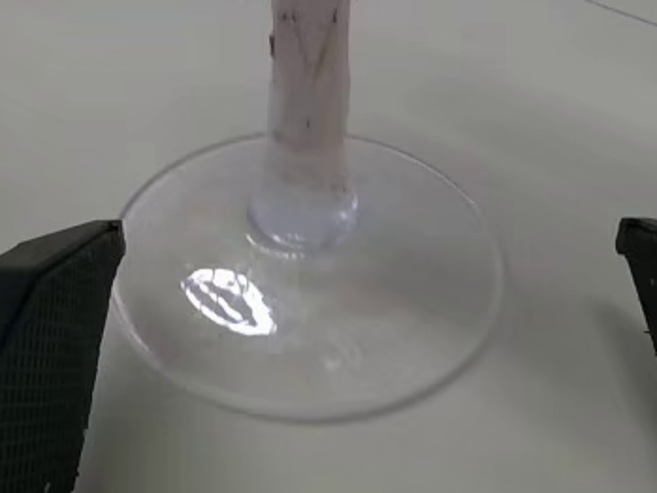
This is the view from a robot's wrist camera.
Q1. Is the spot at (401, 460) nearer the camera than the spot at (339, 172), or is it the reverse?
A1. spot at (401, 460)

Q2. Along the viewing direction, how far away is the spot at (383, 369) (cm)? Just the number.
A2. 11.3

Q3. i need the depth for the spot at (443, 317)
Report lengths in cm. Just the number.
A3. 12.1

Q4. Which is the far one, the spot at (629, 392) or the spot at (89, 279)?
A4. spot at (629, 392)

